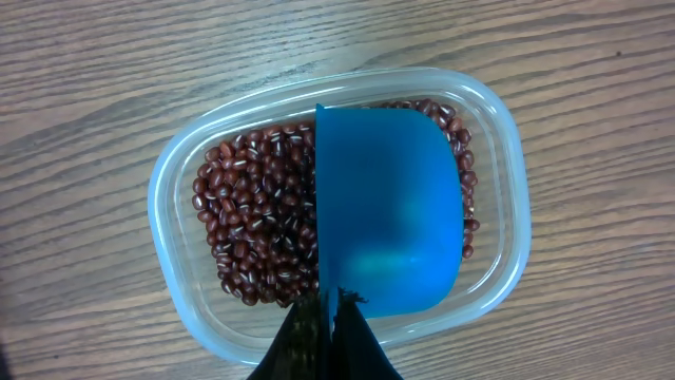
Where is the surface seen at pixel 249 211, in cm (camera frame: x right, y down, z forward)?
(-4.0, 1.1, 16.0)

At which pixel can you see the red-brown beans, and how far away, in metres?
(253, 221), 0.158 metres

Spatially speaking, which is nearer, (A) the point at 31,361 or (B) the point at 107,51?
(B) the point at 107,51

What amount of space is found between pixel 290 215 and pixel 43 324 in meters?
0.186

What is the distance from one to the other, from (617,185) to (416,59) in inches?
6.41

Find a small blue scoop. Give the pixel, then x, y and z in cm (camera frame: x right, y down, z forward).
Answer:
(390, 211), at (1.7, 0.7, 10.6)

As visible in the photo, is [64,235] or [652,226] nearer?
[64,235]

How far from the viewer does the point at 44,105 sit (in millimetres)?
194

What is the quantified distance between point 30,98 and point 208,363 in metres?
0.193

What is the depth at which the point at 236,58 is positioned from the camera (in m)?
0.198

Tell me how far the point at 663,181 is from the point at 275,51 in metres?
0.272

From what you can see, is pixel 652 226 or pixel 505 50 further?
pixel 652 226

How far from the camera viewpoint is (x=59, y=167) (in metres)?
0.200

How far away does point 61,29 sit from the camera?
18.9 cm

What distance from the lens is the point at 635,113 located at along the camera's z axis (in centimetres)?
22.2

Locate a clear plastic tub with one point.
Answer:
(169,211)

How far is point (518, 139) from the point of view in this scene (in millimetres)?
145

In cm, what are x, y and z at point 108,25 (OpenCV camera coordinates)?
(-12.8, -9.1, 19.1)

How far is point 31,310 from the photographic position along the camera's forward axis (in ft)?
0.697

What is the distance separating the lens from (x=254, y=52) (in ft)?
0.651
